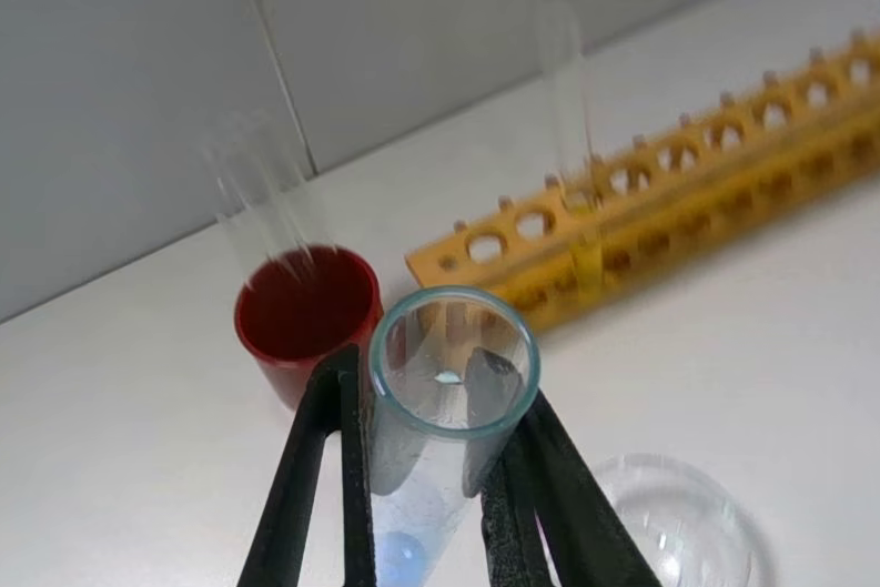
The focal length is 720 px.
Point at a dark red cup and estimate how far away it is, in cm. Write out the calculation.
Location: (307, 312)
Edge pixels: (253, 357), (366, 264)
Apparent span = sqrt((366 - 253)^2 + (357 - 264)^2) = 146 px
Real span: about 8.3 cm
Distance = focal length * real span / apparent span = 720 * 8.3 / 146 = 40.9 cm
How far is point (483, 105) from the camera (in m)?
0.568
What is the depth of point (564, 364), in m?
0.440
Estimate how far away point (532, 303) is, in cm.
45.1
